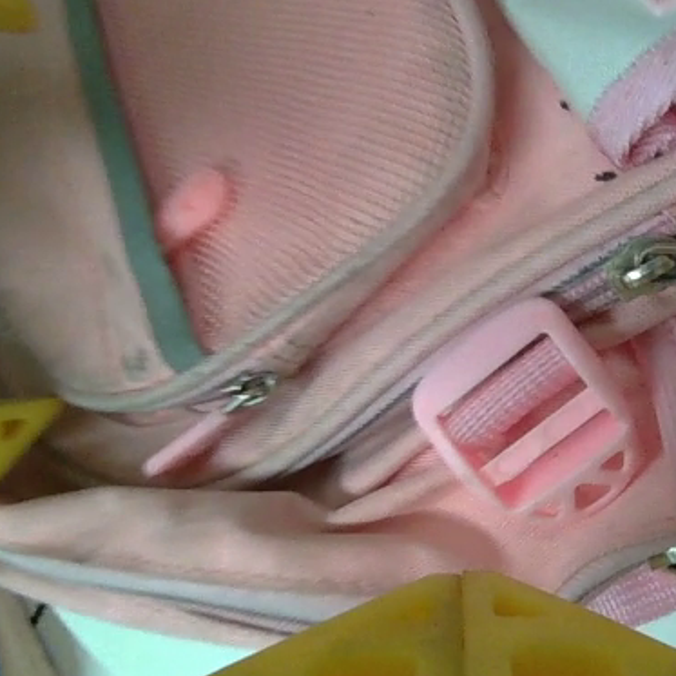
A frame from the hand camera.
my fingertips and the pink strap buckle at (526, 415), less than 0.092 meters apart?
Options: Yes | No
Yes
